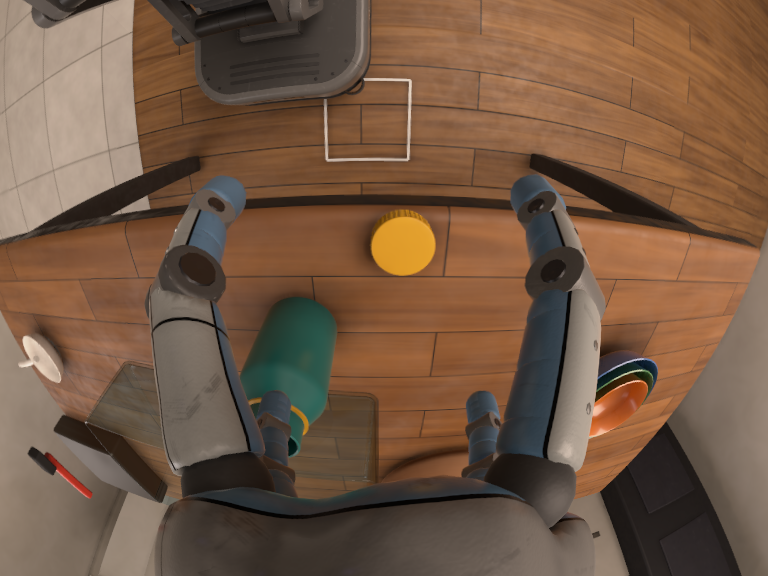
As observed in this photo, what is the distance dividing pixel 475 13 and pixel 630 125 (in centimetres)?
71.4

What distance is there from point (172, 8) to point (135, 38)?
804mm

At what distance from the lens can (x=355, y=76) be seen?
65.8cm

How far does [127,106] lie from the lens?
0.804 meters

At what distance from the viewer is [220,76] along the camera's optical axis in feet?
2.035

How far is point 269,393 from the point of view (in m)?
0.145

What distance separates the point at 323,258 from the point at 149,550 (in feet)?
7.555

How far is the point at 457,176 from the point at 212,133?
0.847m

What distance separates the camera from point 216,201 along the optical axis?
7.9cm

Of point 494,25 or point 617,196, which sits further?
point 494,25

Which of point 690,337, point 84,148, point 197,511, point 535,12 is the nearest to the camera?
point 197,511

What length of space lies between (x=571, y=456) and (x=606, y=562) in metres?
2.333

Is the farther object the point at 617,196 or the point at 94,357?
the point at 617,196

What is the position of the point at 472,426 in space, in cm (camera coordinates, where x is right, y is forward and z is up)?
(4.0, 13.3, -6.2)

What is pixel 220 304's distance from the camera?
282 millimetres

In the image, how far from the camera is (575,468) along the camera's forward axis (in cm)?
4.1

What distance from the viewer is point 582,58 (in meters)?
0.769

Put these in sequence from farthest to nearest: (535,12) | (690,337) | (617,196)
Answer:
(535,12)
(617,196)
(690,337)

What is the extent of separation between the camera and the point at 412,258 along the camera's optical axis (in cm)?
24.1

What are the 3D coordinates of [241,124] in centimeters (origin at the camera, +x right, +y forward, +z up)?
(-46.8, 90.1, 53.8)

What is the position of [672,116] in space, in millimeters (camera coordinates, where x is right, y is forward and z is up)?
(1197, 825, 712)

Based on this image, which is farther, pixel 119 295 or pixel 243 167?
pixel 243 167

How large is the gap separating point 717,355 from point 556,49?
2528 mm
